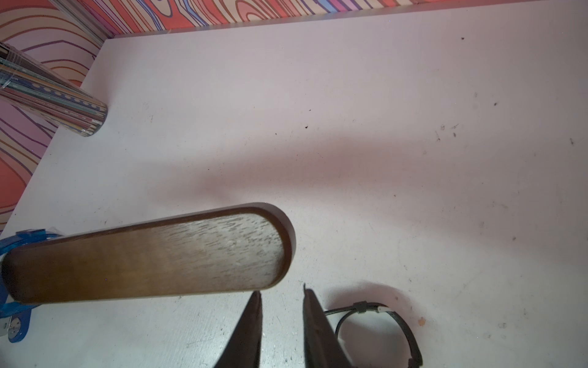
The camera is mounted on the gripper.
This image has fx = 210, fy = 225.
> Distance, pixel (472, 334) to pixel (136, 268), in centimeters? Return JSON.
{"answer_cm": 29.0}
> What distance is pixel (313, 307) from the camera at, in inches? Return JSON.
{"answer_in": 3.1}
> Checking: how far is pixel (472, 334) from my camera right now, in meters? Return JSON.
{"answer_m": 0.191}
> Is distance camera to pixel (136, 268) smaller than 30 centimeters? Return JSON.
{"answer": true}
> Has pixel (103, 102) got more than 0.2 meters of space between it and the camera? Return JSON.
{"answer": true}
